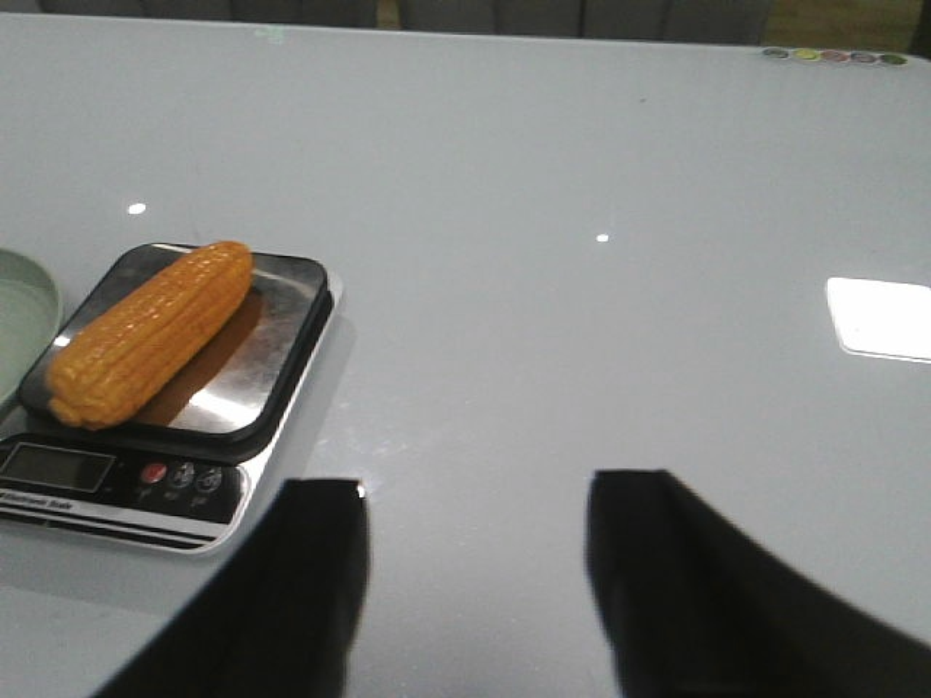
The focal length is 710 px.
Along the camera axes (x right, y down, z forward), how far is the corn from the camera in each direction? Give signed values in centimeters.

(-16.2, 1.3, 34.4)

